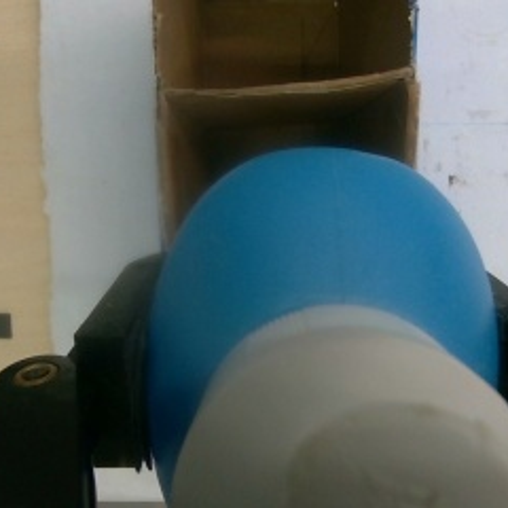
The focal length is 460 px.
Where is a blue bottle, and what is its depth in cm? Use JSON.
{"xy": [322, 255], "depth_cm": 7.3}
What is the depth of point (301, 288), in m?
0.071
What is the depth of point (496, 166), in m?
0.338
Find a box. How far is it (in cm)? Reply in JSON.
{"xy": [284, 64], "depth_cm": 32.7}
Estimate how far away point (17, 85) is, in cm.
35.0
